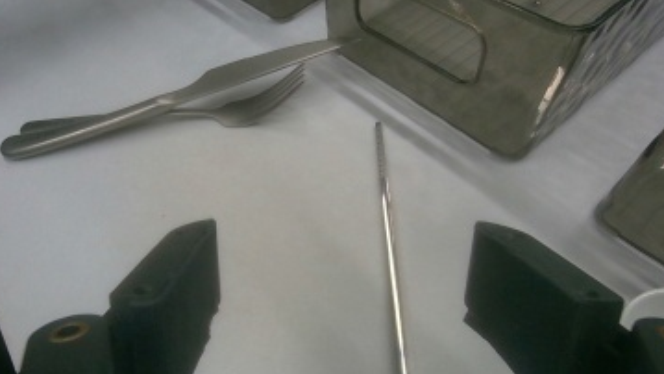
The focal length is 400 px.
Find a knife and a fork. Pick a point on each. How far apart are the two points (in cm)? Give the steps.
Knife: at (28, 145), depth ≈ 24.6 cm
Fork: at (237, 113), depth ≈ 24.9 cm
Difference in the image plane ≈ 13.0 cm
Depth difference = 24.9 − 24.6 = 0.3 cm
Straight-line distance = √(difference in the image plane² + depth difference²) = √(13.0² + 0.3²) = 13.0 cm
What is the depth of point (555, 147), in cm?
21.3
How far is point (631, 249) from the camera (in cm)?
17.8
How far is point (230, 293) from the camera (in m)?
0.19
